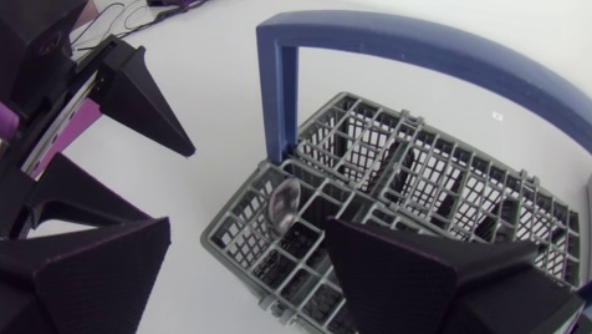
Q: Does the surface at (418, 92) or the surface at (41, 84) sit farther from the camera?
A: surface at (418, 92)
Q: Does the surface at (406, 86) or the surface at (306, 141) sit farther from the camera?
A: surface at (406, 86)
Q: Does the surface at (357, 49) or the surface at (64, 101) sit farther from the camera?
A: surface at (64, 101)
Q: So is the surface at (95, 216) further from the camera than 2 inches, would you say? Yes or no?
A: Yes.
